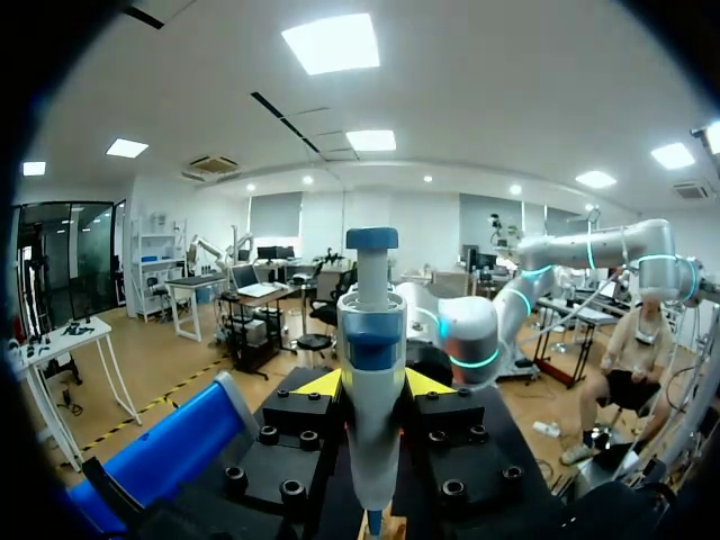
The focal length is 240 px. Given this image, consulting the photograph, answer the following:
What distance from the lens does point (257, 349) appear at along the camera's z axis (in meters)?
2.27

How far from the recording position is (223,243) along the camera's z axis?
4944mm

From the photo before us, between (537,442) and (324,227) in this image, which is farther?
(324,227)

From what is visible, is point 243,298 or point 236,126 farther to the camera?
point 236,126

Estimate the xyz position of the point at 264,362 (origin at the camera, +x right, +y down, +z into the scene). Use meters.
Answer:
(-1.092, 0.835, 2.180)

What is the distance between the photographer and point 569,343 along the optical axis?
2592 mm

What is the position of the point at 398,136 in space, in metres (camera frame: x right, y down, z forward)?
(0.350, -1.857, 2.649)

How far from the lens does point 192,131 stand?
5.858 feet

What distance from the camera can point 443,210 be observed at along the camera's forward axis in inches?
200.80

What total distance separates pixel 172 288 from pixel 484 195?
20.384 feet

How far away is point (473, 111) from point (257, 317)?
338.3 centimetres

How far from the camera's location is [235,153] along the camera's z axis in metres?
2.79

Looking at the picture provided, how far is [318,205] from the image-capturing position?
542.2 cm

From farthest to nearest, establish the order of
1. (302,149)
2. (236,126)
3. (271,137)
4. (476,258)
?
(476,258), (302,149), (271,137), (236,126)

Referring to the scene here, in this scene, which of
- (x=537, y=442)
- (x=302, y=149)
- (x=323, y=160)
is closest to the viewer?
(x=537, y=442)

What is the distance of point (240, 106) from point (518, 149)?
10.911 ft

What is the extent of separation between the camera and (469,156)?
302.0cm

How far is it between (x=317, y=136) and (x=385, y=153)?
110.2 centimetres

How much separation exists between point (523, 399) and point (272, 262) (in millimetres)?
5518

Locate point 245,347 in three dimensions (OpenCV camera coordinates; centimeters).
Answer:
(-126.3, 66.1, 210.4)

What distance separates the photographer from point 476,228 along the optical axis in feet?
16.65

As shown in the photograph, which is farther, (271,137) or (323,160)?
(323,160)

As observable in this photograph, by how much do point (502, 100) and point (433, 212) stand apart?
144.73 inches
